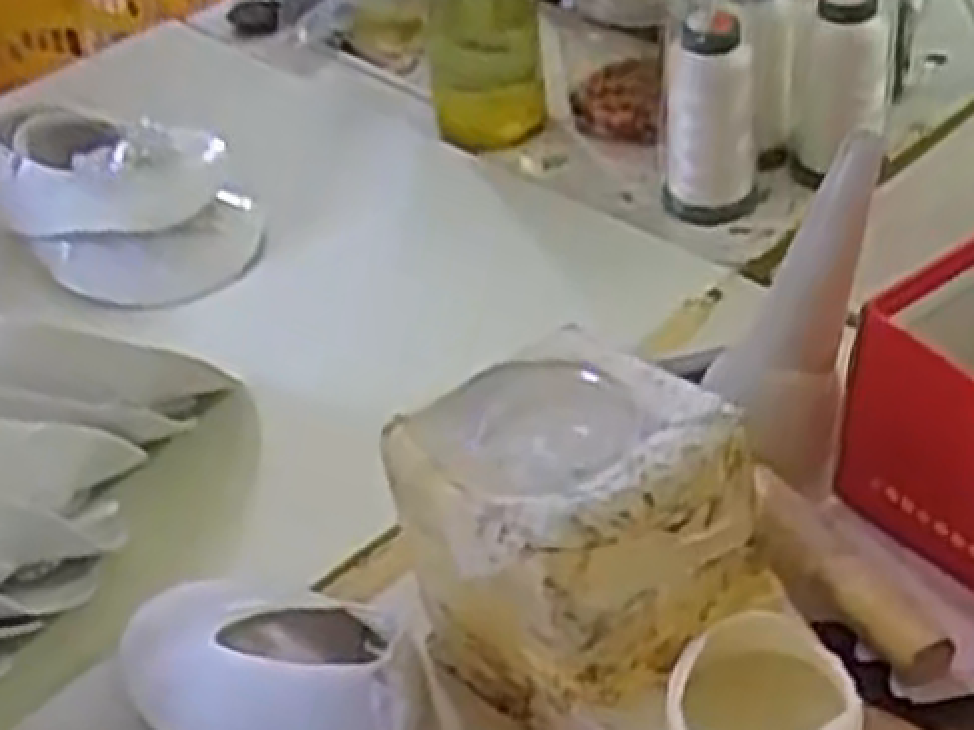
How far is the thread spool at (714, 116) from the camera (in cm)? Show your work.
Edge pixels: (710, 6), (710, 225)
True size ≈ 12.9 cm
Apparent size = 225 − 6 = 219 px
Focal length ≈ 1500 px
Distance from the camera = focal length × true size / apparent size = 1500 × 12.9 / 219 = 88.4 cm
